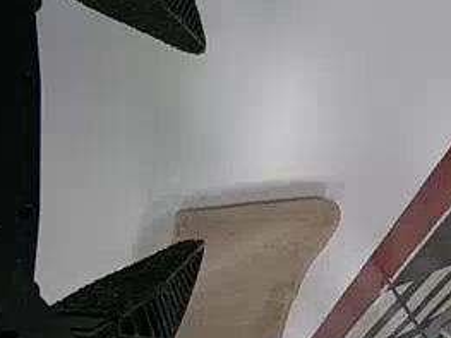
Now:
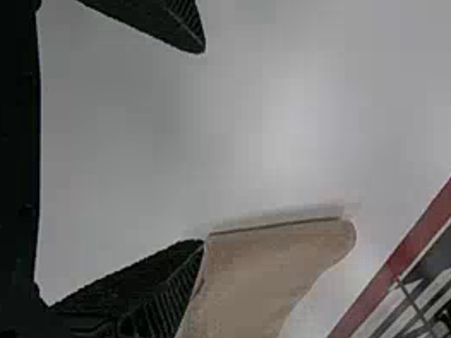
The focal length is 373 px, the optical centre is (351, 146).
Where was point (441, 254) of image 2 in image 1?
[430, 255]
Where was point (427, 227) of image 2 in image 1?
[417, 228]
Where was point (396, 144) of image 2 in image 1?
[375, 130]
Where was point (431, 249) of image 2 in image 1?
[421, 250]
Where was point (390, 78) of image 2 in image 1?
[365, 57]
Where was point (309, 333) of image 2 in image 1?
[293, 331]
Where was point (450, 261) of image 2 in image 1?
[439, 262]
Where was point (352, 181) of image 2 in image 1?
[330, 168]
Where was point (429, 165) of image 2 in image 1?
[411, 154]
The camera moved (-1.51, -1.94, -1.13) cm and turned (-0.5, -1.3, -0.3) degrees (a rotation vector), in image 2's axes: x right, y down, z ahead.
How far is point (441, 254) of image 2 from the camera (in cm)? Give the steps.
Same point in image 1: (430, 255)
Lens distortion: small
Corrected for the turn = (430, 255) rotated by (0.5, 1.3, 0.3) degrees = (438, 252)
Disparity in x = 438 - 441 = -3 px, too small to triangulate
Estimated depth ≈ 387.8 cm
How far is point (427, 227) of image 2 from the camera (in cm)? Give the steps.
Same point in image 1: (417, 228)
Lens distortion: small
Corrected for the turn = (417, 228) rotated by (0.5, 1.3, 0.3) degrees = (425, 225)
Disparity in x = 425 - 427 = -2 px, too small to triangulate
Estimated depth ≈ 317.0 cm
